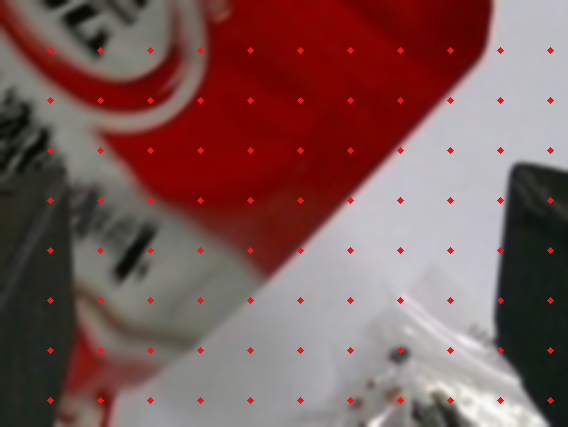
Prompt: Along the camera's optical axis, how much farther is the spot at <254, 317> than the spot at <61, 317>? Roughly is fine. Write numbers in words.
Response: Nine inches.

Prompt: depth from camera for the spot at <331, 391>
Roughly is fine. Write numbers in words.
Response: Twelve inches.

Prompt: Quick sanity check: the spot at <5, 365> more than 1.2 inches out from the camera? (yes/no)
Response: Yes.

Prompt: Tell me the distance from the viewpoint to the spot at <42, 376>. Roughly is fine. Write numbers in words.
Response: Three inches.

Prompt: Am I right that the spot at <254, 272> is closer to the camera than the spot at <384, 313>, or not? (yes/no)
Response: Yes.

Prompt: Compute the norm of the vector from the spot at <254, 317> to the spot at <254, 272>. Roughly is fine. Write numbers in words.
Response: Six inches.

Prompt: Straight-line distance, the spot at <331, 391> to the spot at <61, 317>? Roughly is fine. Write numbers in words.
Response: Nine inches.

